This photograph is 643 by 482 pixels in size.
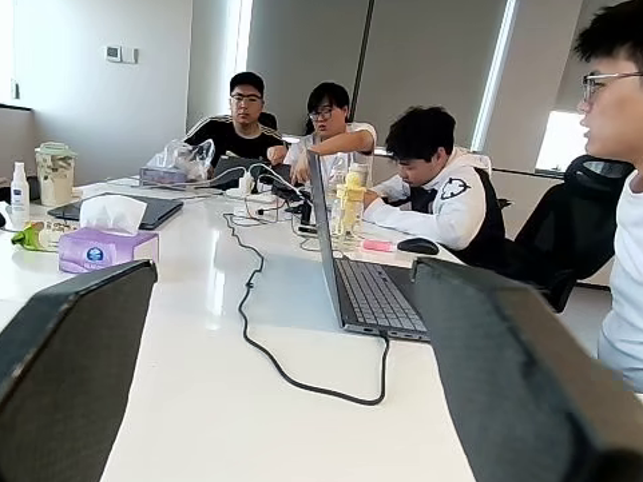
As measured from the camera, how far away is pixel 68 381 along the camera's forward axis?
6.3cm

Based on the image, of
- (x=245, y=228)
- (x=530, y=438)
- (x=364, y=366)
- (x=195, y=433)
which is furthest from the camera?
(x=245, y=228)

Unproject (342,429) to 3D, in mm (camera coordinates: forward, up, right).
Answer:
(375, -174, 19)

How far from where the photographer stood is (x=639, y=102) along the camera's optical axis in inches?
25.47

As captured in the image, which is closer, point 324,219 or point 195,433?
point 195,433

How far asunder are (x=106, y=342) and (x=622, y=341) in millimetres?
863

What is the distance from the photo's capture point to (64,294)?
6.7 cm

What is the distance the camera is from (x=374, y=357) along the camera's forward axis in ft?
1.691

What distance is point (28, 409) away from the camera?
0.182 ft

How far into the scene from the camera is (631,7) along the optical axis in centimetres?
65.0

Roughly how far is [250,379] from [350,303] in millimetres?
260

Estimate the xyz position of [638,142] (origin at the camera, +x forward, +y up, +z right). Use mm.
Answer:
(668, 152, 486)

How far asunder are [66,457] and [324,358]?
0.442m

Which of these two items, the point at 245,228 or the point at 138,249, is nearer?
the point at 138,249

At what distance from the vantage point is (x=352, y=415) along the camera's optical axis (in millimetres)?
395

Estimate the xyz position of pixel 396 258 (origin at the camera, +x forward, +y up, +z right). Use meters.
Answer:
(1.001, -0.042, 0.180)

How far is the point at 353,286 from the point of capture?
73.1 cm

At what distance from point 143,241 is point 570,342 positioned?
0.640 metres

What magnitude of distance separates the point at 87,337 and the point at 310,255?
2.784 ft

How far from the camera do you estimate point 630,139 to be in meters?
0.672

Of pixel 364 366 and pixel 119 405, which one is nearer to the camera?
pixel 119 405

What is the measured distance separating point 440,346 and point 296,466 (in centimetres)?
28.2

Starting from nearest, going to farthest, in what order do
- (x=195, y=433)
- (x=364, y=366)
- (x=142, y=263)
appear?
(x=142, y=263) < (x=195, y=433) < (x=364, y=366)
